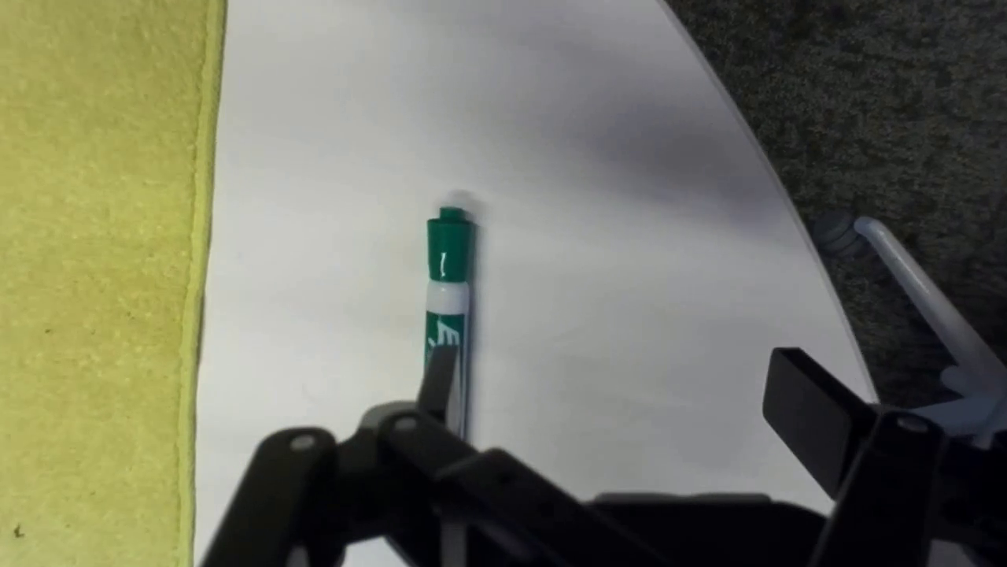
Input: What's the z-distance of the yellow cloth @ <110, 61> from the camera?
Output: 225 millimeters
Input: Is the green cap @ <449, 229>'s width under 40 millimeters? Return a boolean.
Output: true
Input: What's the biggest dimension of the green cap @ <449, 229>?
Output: 30 millimeters
